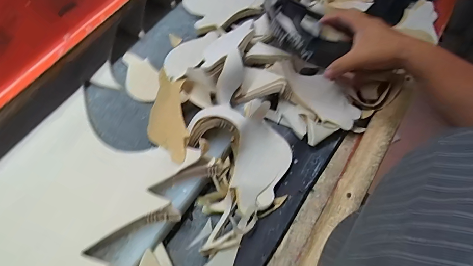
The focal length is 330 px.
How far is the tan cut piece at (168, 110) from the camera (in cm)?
53.8
